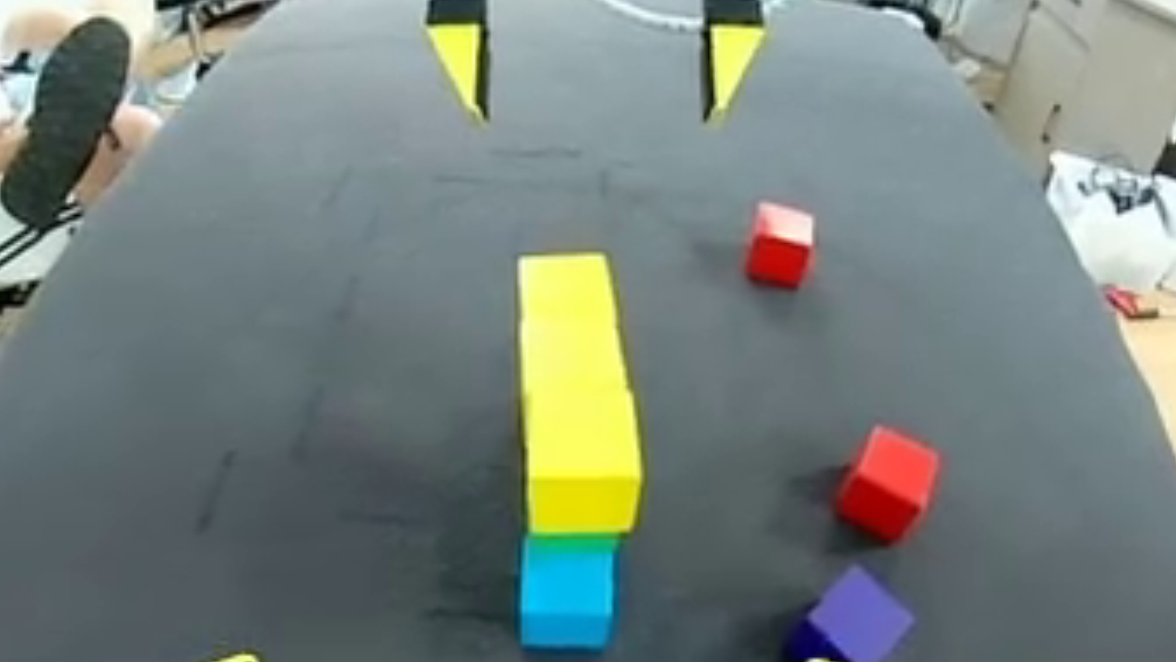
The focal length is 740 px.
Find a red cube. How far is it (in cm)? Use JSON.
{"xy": [894, 474], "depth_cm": 26.4}
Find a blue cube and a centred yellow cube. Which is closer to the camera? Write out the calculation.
Blue cube: at (568, 579), depth ≈ 23.8 cm
Centred yellow cube: at (582, 436), depth ≈ 20.5 cm
Comparison: 20.5 < 23.8
Closer: centred yellow cube
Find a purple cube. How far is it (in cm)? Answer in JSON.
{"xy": [855, 628], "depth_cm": 22.5}
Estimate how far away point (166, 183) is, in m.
0.451
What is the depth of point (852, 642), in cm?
22.2
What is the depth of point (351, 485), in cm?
30.0
